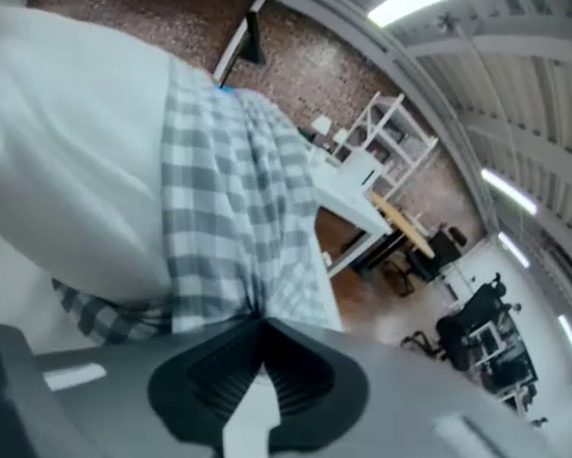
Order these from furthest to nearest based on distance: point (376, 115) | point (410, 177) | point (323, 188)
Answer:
point (410, 177)
point (376, 115)
point (323, 188)

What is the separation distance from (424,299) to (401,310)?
4.077ft

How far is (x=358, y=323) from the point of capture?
1439mm

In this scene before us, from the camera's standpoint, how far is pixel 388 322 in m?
1.702

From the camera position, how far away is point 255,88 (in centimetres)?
219.8

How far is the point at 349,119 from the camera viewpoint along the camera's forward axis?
256.5 centimetres

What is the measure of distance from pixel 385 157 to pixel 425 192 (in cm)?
139.9

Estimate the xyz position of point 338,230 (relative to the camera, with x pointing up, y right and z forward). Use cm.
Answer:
(-2.4, 75.6, 254.3)

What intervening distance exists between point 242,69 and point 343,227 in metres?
2.779

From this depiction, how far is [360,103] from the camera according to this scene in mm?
2420

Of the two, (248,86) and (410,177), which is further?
(410,177)

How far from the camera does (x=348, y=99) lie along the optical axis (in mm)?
2374

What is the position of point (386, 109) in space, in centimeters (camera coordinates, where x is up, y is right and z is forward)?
(178.4, 155.5, 229.0)

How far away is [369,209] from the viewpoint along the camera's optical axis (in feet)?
3.303

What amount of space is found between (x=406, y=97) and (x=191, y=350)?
3775 millimetres

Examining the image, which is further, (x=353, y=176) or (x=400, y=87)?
(x=400, y=87)

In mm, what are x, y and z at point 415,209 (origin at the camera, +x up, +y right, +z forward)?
(440, 2928, 3640)

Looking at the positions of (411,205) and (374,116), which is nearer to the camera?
(374,116)

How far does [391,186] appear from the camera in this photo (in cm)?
330.1

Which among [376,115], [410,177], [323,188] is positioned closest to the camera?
[323,188]

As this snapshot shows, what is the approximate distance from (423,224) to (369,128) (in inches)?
119.30

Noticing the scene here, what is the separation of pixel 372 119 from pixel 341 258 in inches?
103.39

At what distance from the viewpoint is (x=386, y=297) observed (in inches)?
79.20
